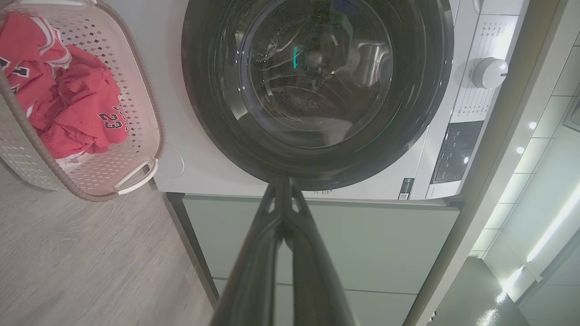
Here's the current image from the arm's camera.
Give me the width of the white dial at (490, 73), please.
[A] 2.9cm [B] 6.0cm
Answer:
B
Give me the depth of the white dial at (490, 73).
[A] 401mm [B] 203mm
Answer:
A
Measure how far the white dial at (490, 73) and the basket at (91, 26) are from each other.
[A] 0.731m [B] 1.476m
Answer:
A
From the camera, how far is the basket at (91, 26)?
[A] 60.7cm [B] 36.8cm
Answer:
B
